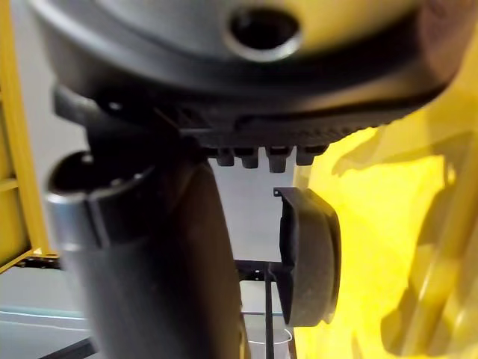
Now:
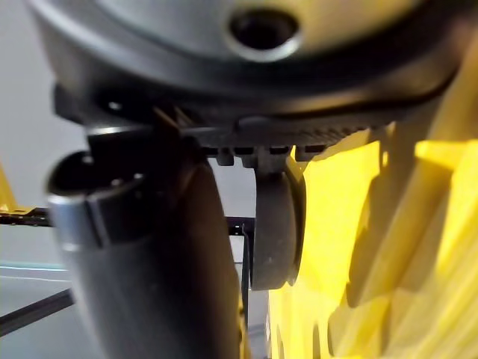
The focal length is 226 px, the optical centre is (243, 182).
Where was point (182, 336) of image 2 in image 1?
on the gripper
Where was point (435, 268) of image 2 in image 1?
out of view
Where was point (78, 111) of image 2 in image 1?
on the gripper
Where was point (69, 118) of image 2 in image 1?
on the gripper
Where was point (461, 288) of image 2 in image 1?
out of view
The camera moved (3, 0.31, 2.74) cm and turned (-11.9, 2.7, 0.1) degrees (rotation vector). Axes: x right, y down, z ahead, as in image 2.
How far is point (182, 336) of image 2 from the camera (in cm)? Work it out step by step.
Same point in image 1: it moves with the camera, so can't triangulate
Depth ≈ 6.9 cm
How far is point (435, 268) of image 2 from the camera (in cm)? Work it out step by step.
Same point in image 1: out of view, so can't triangulate
Depth ≈ 8.2 cm
